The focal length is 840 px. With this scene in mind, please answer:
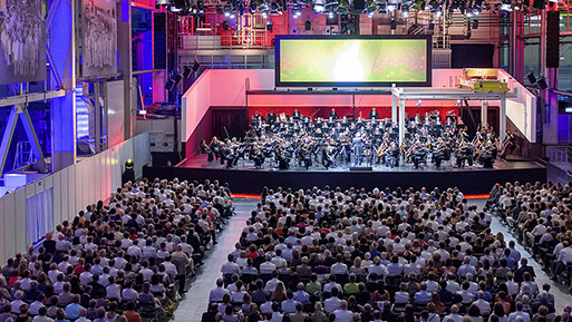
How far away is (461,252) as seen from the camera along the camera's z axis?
13.4m

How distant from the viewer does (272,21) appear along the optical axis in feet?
123

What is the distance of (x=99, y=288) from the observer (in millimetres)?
12072

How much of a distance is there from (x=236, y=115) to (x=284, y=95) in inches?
80.0

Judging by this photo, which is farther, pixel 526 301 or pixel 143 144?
pixel 143 144

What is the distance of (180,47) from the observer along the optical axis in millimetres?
36137

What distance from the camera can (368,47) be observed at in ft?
98.4

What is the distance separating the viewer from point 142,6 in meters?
30.0

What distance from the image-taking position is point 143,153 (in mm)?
27311

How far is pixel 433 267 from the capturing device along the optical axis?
502 inches

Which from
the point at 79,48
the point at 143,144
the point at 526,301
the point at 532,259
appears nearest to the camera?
the point at 526,301

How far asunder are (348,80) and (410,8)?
3.69 meters

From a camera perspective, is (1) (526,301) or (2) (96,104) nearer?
(1) (526,301)

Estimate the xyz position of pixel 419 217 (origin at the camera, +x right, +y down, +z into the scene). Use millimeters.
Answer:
(2631, 1118, 16511)

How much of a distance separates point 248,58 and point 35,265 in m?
24.1

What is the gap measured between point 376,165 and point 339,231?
1089cm

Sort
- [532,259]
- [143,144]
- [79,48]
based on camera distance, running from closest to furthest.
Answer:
1. [532,259]
2. [79,48]
3. [143,144]

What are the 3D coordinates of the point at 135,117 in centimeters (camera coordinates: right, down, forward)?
(-496, -144, 2795)

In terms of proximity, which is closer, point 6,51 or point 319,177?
point 6,51

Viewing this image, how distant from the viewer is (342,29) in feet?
118

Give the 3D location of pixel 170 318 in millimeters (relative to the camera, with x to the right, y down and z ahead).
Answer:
(-1783, 2420, 13150)

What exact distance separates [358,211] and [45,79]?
8.78 meters

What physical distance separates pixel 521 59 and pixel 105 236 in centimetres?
2369
